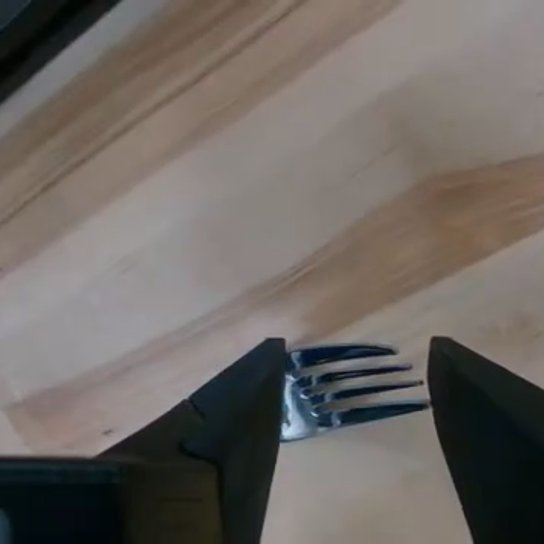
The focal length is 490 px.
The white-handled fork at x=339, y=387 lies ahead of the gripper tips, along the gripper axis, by 1.0 cm.
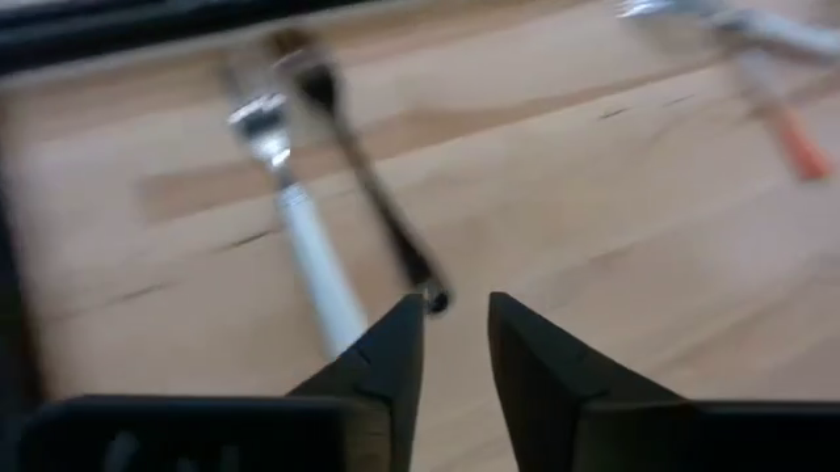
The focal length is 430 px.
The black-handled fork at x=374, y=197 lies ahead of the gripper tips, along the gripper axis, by 11.8 cm.
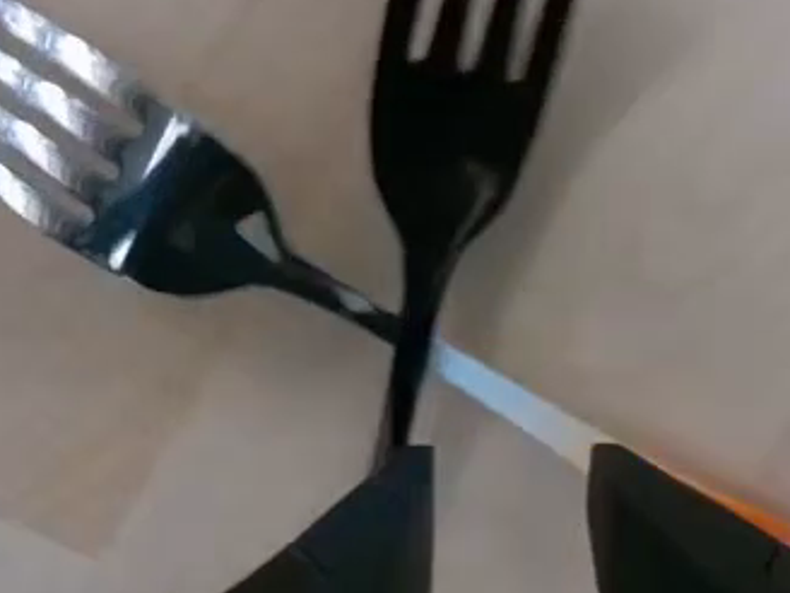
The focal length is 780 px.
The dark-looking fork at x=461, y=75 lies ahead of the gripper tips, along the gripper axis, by 1.5 cm.
